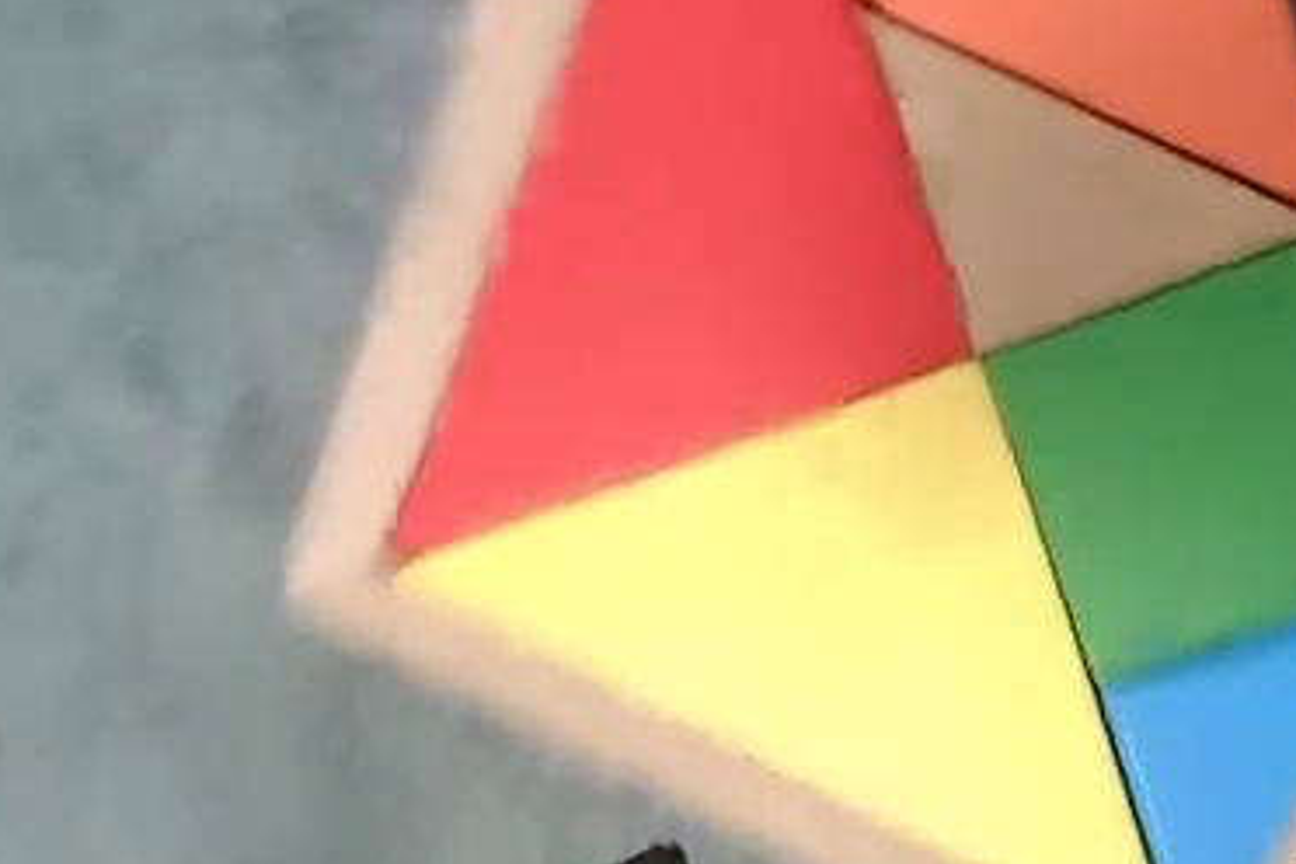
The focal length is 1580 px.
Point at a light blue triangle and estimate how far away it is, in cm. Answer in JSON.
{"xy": [1255, 743], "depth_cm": 17.8}
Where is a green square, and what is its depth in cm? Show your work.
Pixel: (1207, 465)
Opposite edges: (1164, 295), (1280, 631)
Span in the image = √((1280 - 1164)² + (631 - 295)²) = 355 px
Real span ≈ 3.9 cm
Depth = focal length · real span / span in the image = 1580 · 3.9 / 355 = 17.4 cm
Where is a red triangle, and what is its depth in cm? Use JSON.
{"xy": [688, 203], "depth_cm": 18.0}
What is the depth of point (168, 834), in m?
0.229
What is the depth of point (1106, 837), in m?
0.186
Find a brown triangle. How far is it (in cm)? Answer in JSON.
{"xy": [1067, 203], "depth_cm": 16.8}
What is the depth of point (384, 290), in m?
0.194
